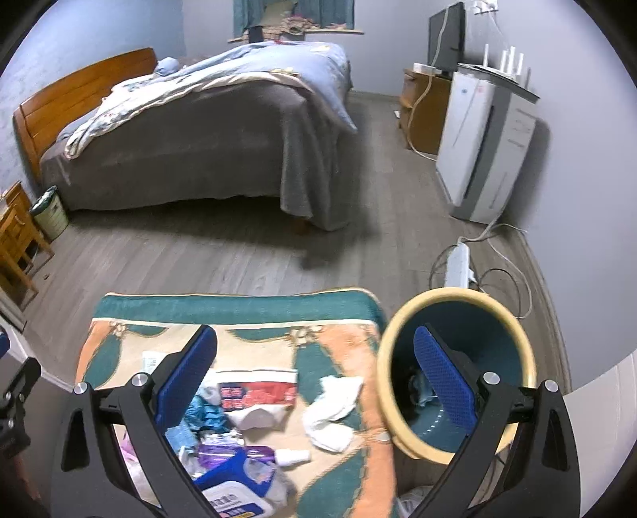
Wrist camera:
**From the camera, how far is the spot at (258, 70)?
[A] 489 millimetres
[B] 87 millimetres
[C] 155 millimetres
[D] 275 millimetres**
[A] 489 millimetres

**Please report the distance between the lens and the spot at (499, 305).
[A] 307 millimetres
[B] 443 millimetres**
[A] 307 millimetres

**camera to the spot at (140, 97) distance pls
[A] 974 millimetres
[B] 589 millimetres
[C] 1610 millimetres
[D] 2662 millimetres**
[B] 589 millimetres

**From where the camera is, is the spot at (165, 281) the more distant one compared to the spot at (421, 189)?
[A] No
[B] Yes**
[A] No

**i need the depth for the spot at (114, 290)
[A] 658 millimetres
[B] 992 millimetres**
[A] 658 millimetres

